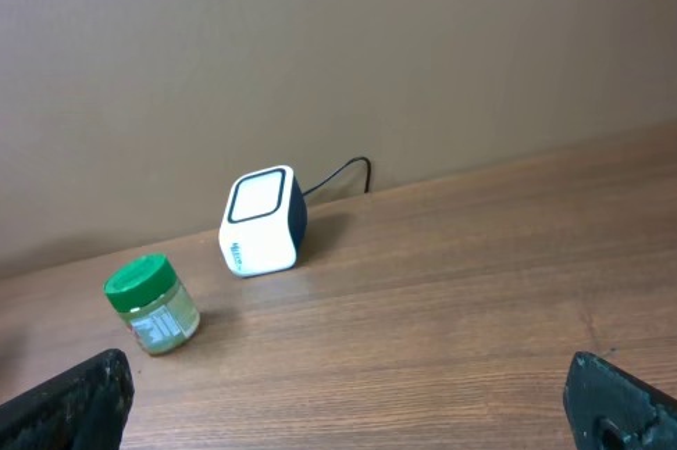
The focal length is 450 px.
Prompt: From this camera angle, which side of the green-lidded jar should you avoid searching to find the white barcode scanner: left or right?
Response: left

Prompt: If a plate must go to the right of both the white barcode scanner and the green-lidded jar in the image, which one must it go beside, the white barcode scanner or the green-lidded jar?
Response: the white barcode scanner

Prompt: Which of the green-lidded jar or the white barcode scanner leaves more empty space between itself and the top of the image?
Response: the green-lidded jar

